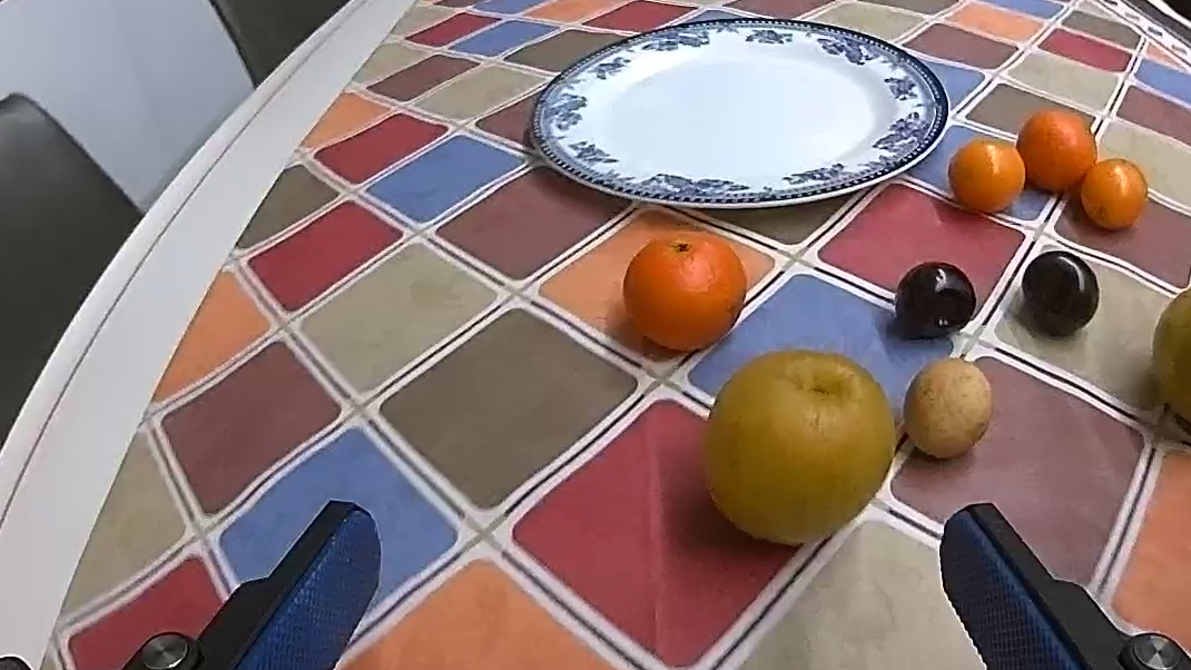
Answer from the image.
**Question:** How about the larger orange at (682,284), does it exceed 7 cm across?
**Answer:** Nope.

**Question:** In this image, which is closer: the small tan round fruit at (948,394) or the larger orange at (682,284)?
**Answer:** The small tan round fruit.

